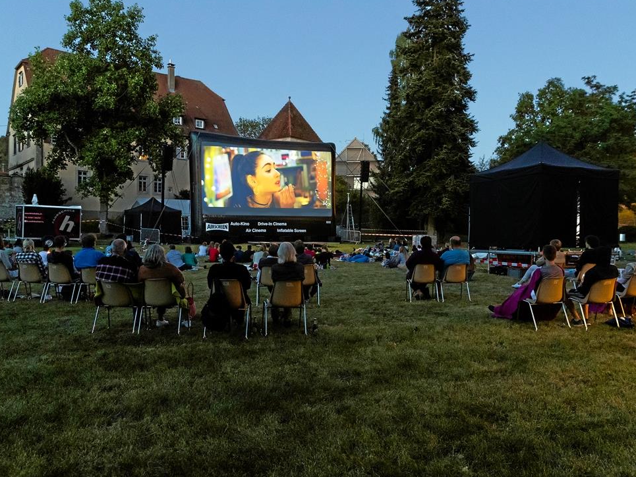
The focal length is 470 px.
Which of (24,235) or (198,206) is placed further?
(24,235)

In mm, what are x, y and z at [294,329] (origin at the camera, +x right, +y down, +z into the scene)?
(-307, 1171, 6065)

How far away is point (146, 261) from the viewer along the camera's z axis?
221 inches

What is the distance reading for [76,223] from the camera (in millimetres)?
23953

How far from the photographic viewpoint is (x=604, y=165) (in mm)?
25289

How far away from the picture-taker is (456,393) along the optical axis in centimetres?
366

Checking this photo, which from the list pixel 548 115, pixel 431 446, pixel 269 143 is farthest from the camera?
pixel 548 115

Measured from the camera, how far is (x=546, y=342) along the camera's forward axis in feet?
17.6

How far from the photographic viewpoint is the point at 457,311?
23.9 ft

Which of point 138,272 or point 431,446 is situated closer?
point 431,446

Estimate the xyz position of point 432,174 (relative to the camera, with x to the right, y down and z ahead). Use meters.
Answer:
(6.99, -3.91, 28.69)

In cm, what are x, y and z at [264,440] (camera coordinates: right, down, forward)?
(-33, 124, 288)

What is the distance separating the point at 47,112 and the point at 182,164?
14.4 meters

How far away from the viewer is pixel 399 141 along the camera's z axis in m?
31.8

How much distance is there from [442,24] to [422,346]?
95.5 feet

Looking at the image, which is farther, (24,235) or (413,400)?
(24,235)

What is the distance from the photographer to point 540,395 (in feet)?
11.9

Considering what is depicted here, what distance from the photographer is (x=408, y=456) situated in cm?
266

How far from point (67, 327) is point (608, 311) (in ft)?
25.4

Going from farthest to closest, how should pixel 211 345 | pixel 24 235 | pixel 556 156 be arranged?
pixel 24 235 → pixel 556 156 → pixel 211 345

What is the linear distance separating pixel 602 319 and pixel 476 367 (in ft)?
11.7

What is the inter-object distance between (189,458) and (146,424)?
60 cm

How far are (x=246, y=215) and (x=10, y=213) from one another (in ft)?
75.8
